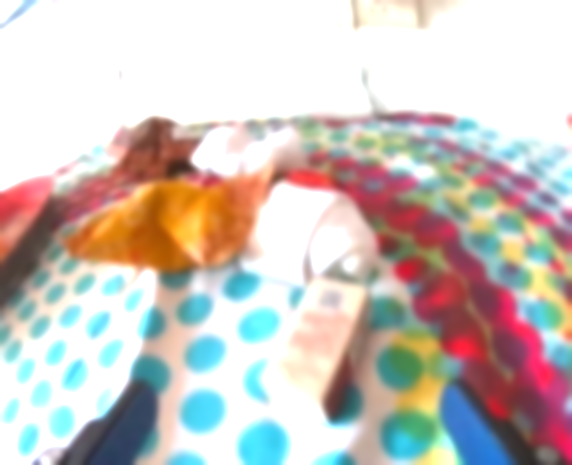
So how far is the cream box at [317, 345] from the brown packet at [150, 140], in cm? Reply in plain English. Close to 27.9cm.
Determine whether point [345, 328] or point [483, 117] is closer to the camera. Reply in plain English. The closer one is point [345, 328].
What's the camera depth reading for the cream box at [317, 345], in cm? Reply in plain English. 13.4cm from the camera.
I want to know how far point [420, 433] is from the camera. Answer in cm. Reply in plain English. 11.9cm, roughly.
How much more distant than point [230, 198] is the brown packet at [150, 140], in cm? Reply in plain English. Just about 7.4cm.
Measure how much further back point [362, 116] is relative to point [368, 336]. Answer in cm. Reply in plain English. by 23.3cm
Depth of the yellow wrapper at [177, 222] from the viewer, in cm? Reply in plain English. The yellow wrapper at [177, 222] sits about 20.2cm away.
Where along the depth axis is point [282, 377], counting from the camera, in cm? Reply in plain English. Somewhere near 12.6cm.
